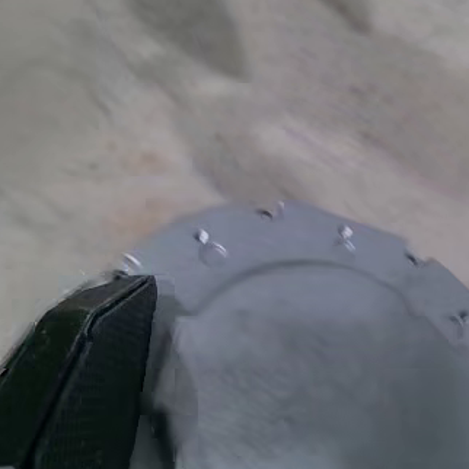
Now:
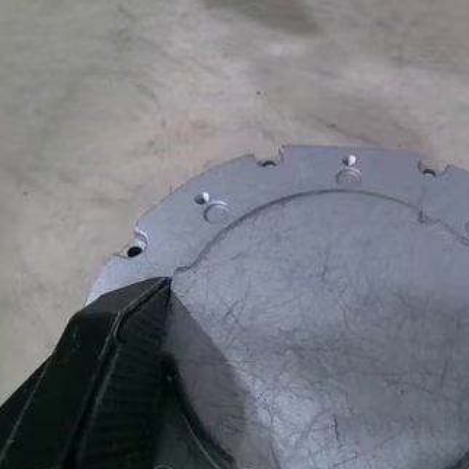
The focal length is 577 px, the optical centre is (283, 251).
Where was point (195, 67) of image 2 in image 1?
[158, 89]
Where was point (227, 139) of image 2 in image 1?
[176, 179]
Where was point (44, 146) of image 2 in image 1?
out of view
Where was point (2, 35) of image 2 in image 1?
out of view
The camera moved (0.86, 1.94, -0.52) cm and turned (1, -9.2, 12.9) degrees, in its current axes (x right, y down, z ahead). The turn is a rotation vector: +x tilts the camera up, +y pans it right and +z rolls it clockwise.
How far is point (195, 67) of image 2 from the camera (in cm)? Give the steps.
Same point in image 1: (158, 89)
Lens distortion: small
Corrected for the turn = (158, 89) rotated by (-1, 9.2, -12.9) degrees = (221, 125)
Parallax in y = 125 - 67 = 58 px
Pixels from centre = 125 - 251 = -126 px
Depth = (focal length * move down - pixels from centre * move ahead) / parallax = (577 * 1.94 - (-126) * (-0.52)) / 58 = (1119.38 - 65.52) / 58 = 1053.86 / 58 = 18.2 cm
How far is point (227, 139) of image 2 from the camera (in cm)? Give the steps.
Same point in image 1: (176, 179)
Lens distortion: small
Corrected for the turn = (176, 179) rotated by (-1, 9.2, -12.9) degrees = (257, 205)
Parallax in y = 205 - 139 = 66 px
Pixels from centre = 205 - 251 = -46 px
Depth = (focal length * move down - pixels from centre * move ahead) / parallax = (577 * 1.94 - (-46) * (-0.52)) / 66 = (1119.38 - 23.92) / 66 = 1095.46 / 66 = 16.6 cm
